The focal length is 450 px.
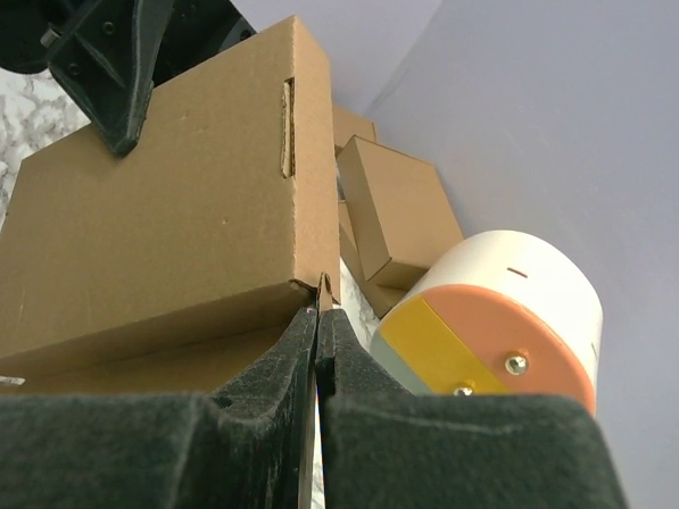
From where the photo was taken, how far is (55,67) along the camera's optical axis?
0.240m

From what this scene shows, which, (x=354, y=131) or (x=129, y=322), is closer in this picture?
(x=129, y=322)

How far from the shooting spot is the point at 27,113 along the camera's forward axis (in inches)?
22.12

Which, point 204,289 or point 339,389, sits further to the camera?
point 204,289

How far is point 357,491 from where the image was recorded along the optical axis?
0.030 meters

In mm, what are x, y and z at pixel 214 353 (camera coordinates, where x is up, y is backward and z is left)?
(-41, -182, 51)

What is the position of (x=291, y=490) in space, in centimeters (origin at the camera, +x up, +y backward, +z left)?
(-3.3, -6.1, 0.7)

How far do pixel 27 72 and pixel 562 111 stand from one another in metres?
0.650

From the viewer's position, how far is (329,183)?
184 mm

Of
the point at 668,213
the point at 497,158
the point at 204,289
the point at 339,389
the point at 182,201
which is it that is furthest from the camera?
the point at 497,158

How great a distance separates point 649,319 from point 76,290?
24.55 inches

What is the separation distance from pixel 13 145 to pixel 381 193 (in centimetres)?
48.3

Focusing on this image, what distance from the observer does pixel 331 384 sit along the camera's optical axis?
86 mm

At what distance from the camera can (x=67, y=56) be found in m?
0.242

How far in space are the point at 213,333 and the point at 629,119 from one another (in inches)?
24.57

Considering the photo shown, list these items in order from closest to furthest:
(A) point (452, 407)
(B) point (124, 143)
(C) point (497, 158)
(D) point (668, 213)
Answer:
(A) point (452, 407) → (B) point (124, 143) → (D) point (668, 213) → (C) point (497, 158)

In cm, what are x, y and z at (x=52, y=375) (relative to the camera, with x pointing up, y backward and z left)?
(-6.2, -22.7, 14.7)

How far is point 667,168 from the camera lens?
1.790 ft

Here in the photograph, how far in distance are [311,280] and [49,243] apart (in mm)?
156

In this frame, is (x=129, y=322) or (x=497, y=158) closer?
(x=129, y=322)

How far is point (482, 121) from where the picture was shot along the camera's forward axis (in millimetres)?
765

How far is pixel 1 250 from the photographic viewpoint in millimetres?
246

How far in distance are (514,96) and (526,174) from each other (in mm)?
131
